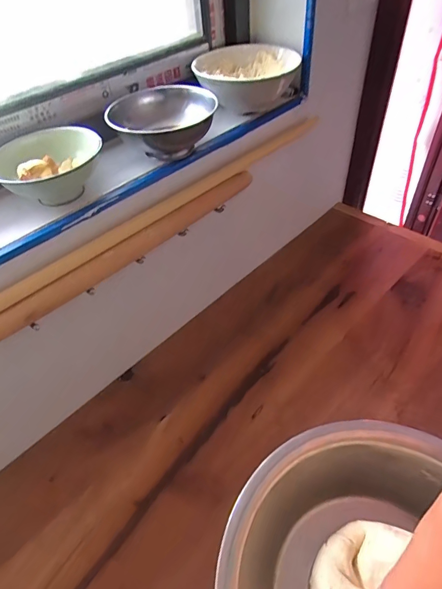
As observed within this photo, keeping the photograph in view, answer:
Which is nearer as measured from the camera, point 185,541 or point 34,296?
point 34,296

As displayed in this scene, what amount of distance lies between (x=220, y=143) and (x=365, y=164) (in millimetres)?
655

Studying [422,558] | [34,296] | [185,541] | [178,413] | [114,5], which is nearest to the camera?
[422,558]

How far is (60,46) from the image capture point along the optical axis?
899 mm

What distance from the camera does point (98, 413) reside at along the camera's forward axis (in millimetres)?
610

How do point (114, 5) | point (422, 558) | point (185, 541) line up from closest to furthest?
point (422, 558), point (185, 541), point (114, 5)

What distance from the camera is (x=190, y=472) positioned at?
52.7cm

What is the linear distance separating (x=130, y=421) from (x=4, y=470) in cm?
18.7

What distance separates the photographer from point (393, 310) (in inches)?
27.84

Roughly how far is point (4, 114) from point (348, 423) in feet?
1.85

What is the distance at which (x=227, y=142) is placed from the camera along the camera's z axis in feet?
1.89

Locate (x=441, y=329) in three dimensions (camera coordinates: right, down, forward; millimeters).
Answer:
(390, 62, 674)

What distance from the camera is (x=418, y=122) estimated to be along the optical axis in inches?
58.26

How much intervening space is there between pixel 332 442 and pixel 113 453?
1.043ft

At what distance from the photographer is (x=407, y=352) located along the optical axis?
64.6 cm

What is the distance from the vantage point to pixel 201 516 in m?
0.49

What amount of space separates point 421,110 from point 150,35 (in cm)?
110.8

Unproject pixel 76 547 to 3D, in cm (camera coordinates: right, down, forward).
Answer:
(-18.4, 32.2, 48.5)

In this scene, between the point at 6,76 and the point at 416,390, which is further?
the point at 6,76

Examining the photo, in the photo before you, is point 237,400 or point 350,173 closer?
point 237,400

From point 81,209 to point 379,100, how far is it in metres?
0.77

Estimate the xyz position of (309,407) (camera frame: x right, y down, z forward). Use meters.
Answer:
(0.138, 0.176, 0.592)

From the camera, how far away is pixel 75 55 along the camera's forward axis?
2.982ft
